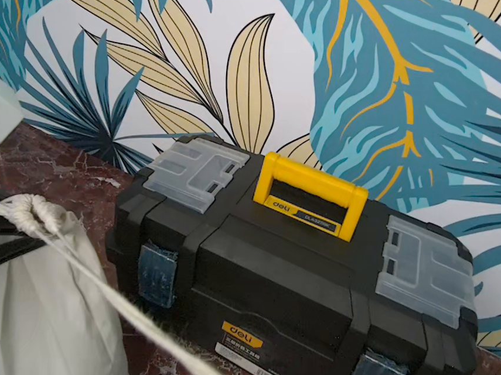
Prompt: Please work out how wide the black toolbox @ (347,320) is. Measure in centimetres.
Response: about 24.2 cm

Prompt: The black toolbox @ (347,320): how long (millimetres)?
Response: about 388 mm

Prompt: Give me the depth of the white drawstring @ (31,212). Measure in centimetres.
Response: about 29.6 cm

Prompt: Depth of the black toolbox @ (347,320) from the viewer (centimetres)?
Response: about 38.3 cm

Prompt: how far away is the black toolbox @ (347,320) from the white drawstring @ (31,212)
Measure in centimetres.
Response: about 29.2 cm

